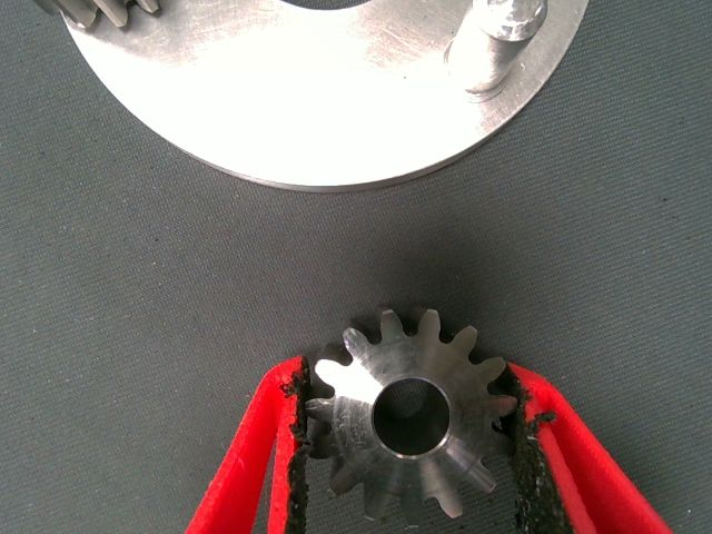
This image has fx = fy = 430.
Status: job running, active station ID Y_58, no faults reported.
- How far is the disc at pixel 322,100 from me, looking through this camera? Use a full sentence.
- The camera sees the disc at pixel 322,100 at a depth of 4.1 in.
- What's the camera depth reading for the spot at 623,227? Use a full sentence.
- From the lens, the spot at 623,227 is about 4.4 in away.
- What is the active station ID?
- Y_58
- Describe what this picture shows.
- A gripper with red fingers and worn black pads holds a small metal gear over a dark grey surface, near a round metal plate with an upright peg.
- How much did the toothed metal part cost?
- Can't tell from the photo.
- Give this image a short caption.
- Red gripper holding a metal gear
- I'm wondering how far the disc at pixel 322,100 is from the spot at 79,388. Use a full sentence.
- In the real scene, the spot at 79,388 and the disc at pixel 322,100 are separated by 3.6 in, point to point.
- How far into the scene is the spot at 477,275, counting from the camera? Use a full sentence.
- The spot at 477,275 appears at a camera distance of 4.3 in.
